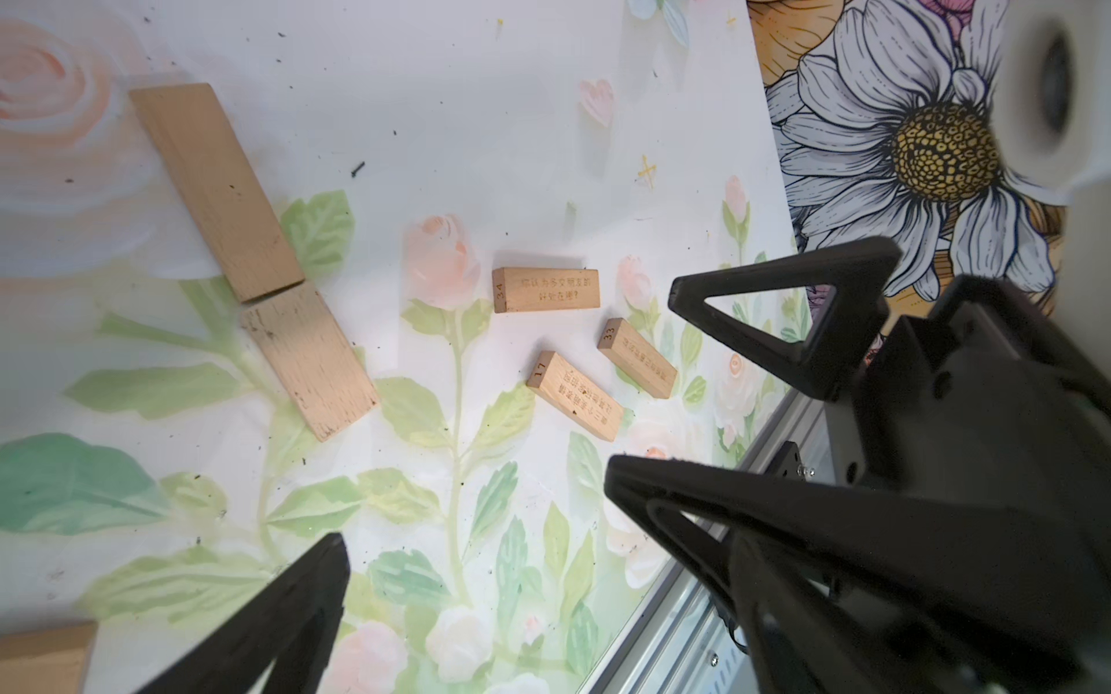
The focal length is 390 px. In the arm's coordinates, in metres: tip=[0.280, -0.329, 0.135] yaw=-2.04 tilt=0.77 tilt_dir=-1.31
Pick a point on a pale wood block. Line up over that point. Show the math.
Pale wood block: pixel (179, 111)
Where the gripper would land: (398, 445)
Error right in the picture ≈ -0.082 m
Error up in the picture ≈ 0.130 m
Picture right, in the arm's axes = (cos(yaw), sin(yaw)) = (cos(-2.04), sin(-2.04)) = (-0.452, -0.892)
Picture up, in the arm's axes = (-sin(yaw), cos(yaw)) = (0.892, -0.452)
Move = error right × picture right + error up × picture up = -0.082 × (-0.452, -0.892) + 0.130 × (0.892, -0.452) = (0.153, 0.014) m
Target = tip + move = (0.280, -0.329) + (0.153, 0.014) = (0.433, -0.315) m
Distance to move = √(0.153² + 0.014²) = 0.154 m
Lined up already (within 0.02 m)? 0.154 ≥ 0.02, so no
